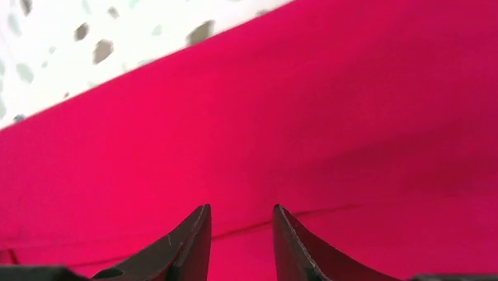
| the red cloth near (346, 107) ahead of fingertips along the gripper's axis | 5.4 cm |
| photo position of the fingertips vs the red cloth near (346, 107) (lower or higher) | lower |
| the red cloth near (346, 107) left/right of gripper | right |
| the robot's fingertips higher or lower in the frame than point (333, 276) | higher |
